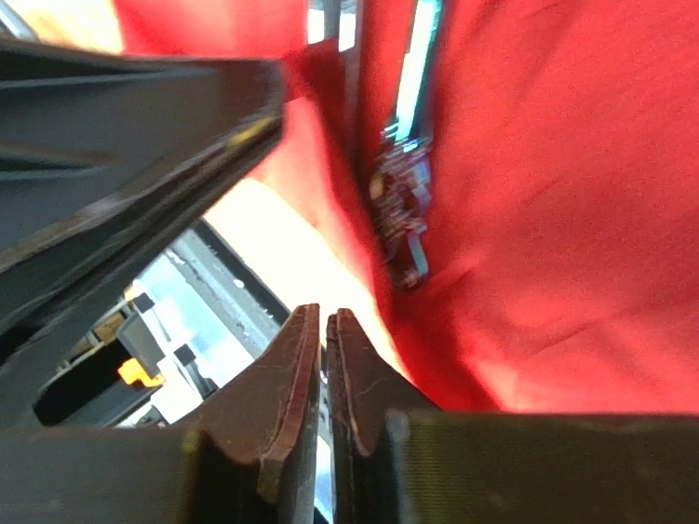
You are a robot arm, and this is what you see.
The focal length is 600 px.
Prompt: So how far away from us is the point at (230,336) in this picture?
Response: The estimated depth of the point at (230,336) from the camera is 46.7 cm.

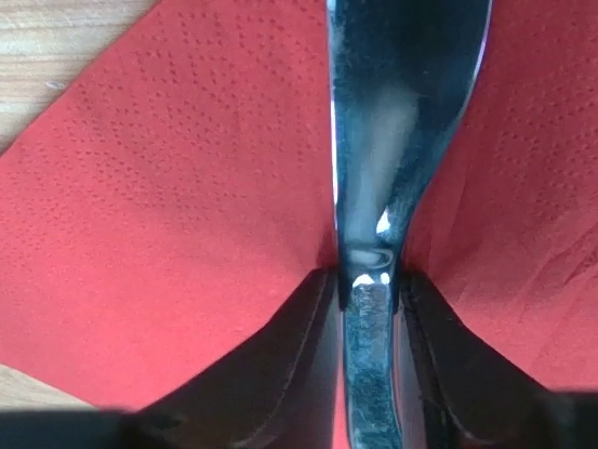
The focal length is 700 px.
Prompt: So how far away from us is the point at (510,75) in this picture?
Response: The estimated depth of the point at (510,75) from the camera is 10.1 cm.

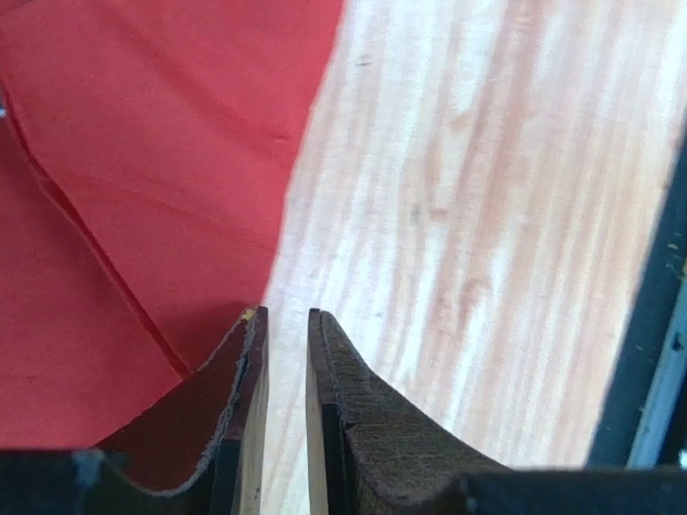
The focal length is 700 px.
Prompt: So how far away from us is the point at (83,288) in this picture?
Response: The estimated depth of the point at (83,288) from the camera is 15.7 cm.

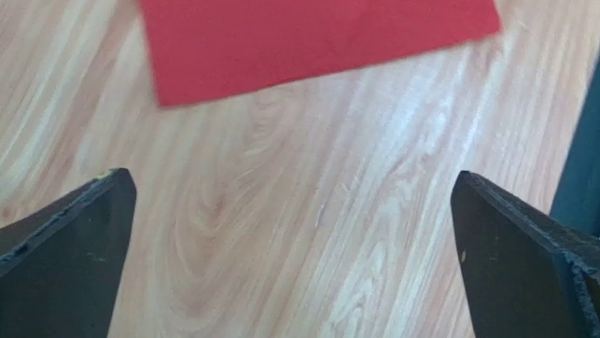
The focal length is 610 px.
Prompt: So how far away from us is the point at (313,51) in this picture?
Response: The estimated depth of the point at (313,51) from the camera is 34.4 cm.

